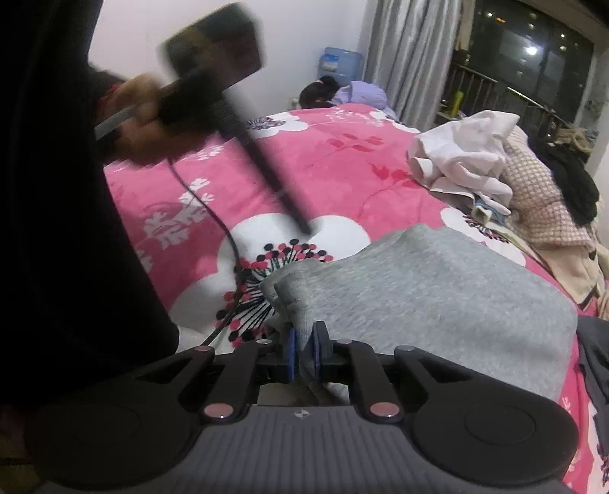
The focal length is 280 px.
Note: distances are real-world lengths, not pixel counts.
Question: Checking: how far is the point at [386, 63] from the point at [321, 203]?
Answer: The direct distance between the point at [386, 63] and the point at [321, 203] works out to 1.67 meters.

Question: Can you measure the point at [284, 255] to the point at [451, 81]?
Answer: The estimated distance from the point at [451, 81] to the point at [284, 255] is 3.37 meters.

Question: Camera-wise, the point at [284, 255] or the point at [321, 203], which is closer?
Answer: Looking at the point at [284, 255] and the point at [321, 203], what sits nearer the lens is the point at [284, 255].

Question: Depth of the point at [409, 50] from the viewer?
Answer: In this image, the depth of the point at [409, 50] is roughly 1.30 meters.

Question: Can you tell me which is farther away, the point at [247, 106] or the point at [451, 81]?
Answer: Between the point at [451, 81] and the point at [247, 106], the one that lies farther from the camera is the point at [451, 81].

